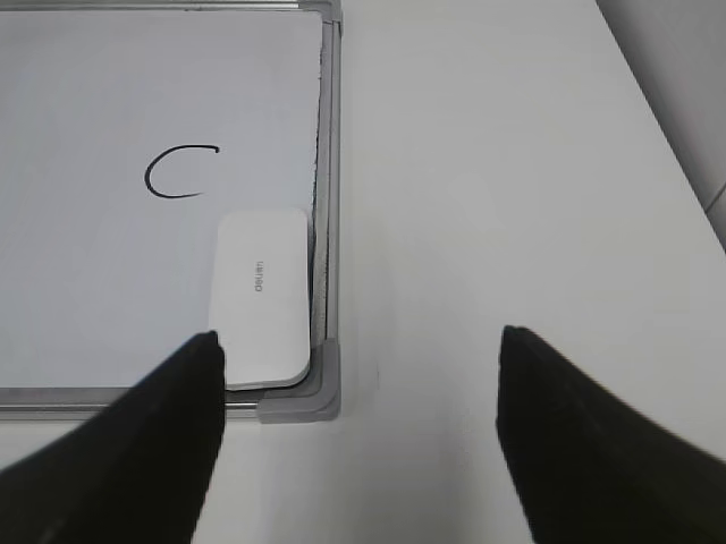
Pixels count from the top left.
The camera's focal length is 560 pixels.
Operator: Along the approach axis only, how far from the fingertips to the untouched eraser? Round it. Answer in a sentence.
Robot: The gripper's remaining advance to be level with the untouched eraser is 20 cm.
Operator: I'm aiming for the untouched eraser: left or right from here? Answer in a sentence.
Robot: To bring the tool in line with the untouched eraser, nudge it left.
